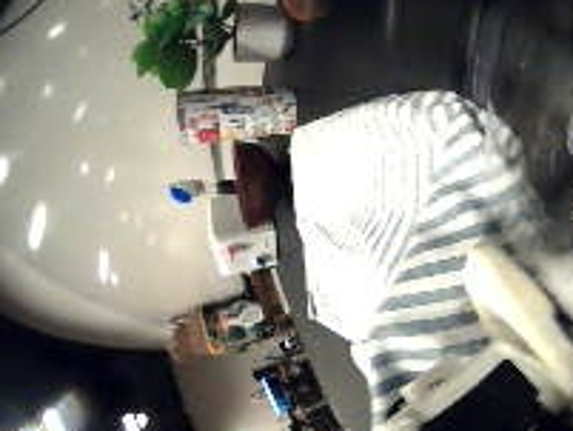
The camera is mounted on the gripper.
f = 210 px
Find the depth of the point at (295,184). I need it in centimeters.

about 34.0 centimeters

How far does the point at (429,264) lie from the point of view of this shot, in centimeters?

about 7.8 centimeters

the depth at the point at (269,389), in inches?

about 161.5 inches

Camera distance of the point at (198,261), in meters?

about 1.409 meters

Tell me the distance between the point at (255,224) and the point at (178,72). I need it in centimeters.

about 28.9 centimeters

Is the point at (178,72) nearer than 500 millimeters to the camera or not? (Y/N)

Y

